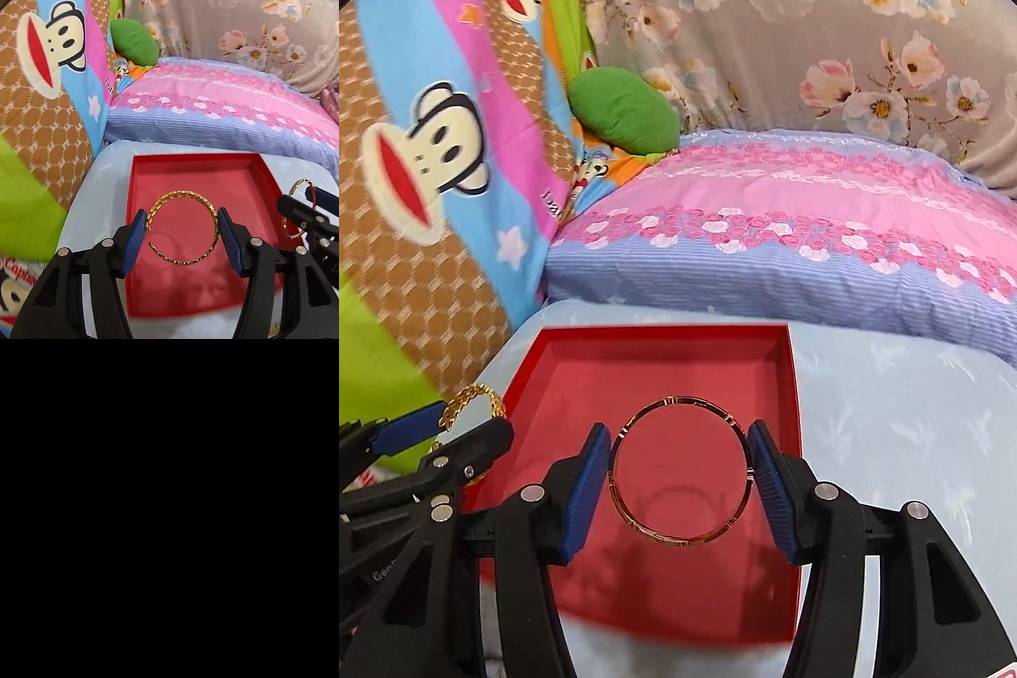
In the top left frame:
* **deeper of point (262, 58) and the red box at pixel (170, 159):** point (262, 58)
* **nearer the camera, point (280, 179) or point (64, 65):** point (64, 65)
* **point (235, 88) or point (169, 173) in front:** point (169, 173)
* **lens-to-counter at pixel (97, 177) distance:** 29.7 cm
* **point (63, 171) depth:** 23.4 cm
